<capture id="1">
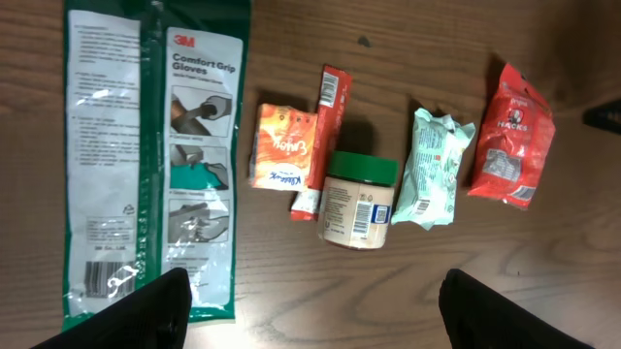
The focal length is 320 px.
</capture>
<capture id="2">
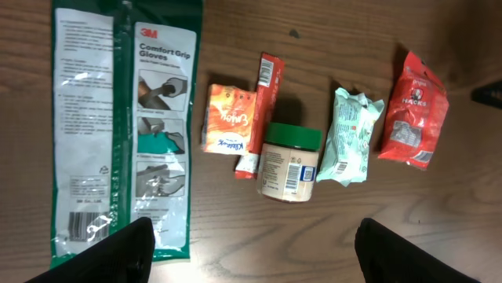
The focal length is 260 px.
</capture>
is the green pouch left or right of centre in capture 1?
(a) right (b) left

b

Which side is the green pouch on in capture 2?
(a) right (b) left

b

